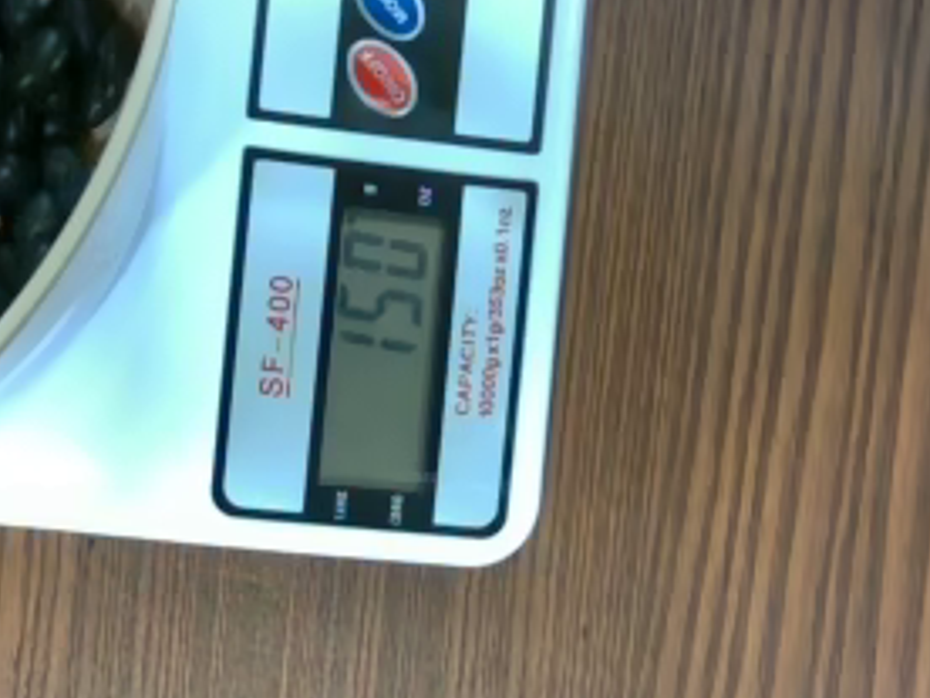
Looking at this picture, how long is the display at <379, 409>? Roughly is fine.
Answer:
0.05 m
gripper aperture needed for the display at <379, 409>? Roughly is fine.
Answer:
0.02 m
